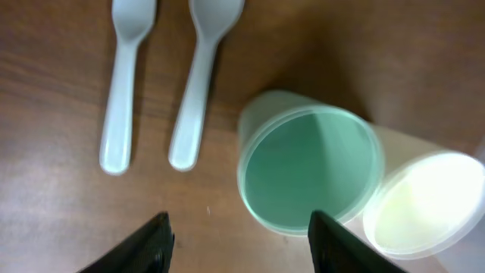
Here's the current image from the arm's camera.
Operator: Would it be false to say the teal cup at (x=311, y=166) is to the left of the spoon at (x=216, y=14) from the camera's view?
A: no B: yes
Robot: B
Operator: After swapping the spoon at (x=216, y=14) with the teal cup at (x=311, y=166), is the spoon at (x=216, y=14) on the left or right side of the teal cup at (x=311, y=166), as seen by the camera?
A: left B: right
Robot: B
